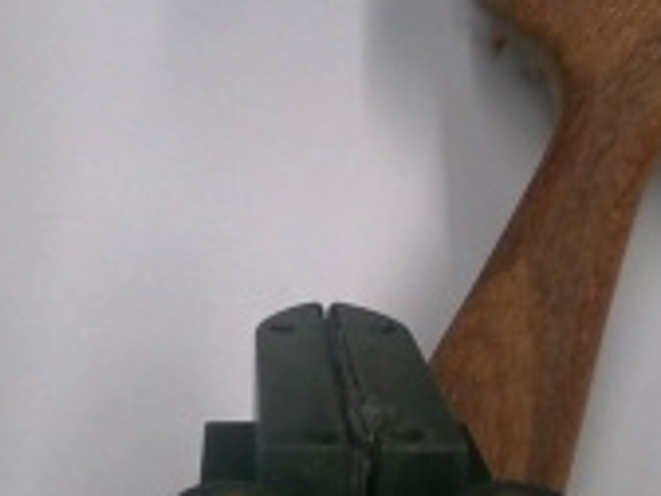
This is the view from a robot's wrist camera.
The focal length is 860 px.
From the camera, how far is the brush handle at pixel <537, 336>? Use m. Roughly 0.130m.
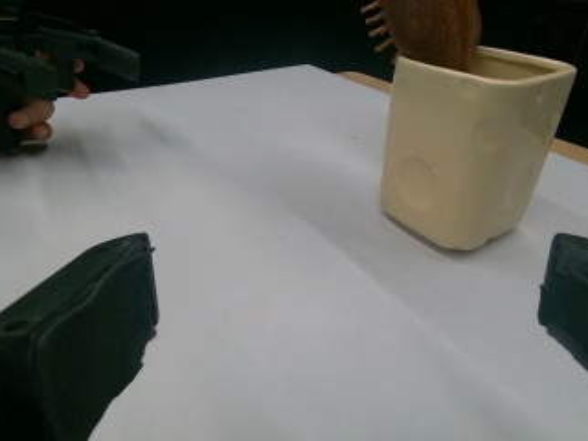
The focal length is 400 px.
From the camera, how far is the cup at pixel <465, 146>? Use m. Roughly 0.208m.
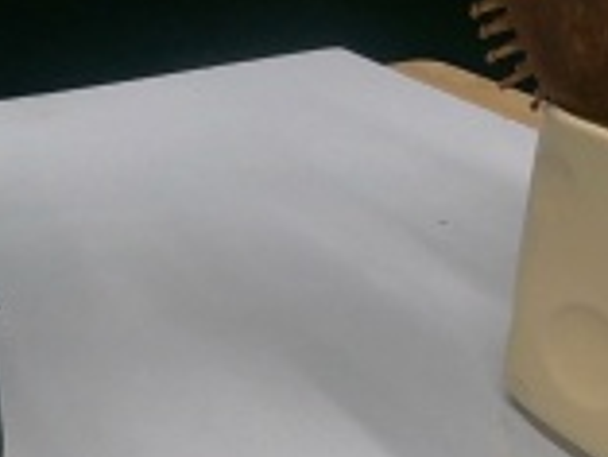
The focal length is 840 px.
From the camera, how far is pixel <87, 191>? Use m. Roughly 0.456m.
